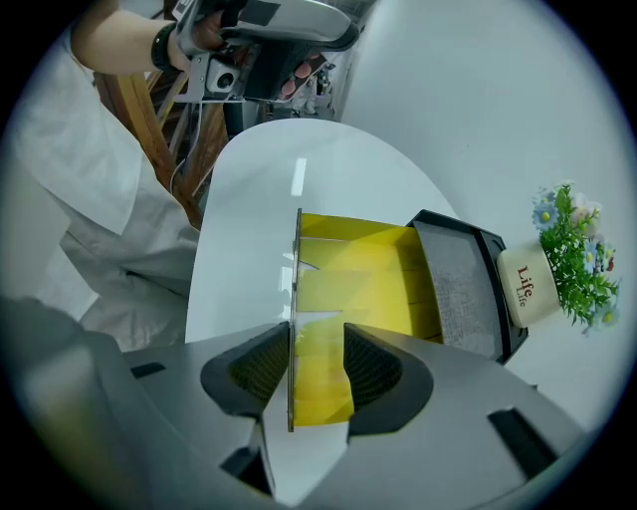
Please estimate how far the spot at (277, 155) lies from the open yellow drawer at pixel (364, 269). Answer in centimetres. Approx. 28.4 cm.
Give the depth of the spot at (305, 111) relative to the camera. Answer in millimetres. Approx. 2198 mm.
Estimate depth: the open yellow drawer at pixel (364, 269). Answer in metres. Approx. 0.176 m.
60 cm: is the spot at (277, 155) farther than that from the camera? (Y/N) N.
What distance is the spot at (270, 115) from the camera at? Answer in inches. Approx. 64.2 in.
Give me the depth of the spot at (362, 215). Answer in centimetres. Approx. 24.1 cm.
